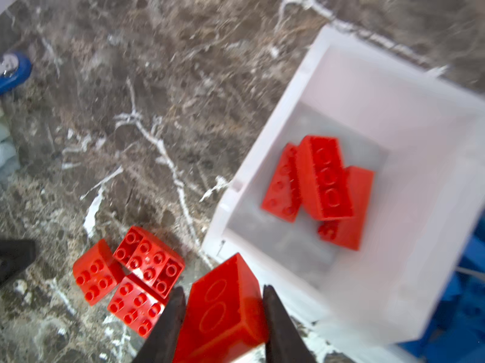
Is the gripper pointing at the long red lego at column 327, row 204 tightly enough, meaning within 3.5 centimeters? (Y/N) N
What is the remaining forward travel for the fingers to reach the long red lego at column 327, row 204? Around 6.9 centimeters
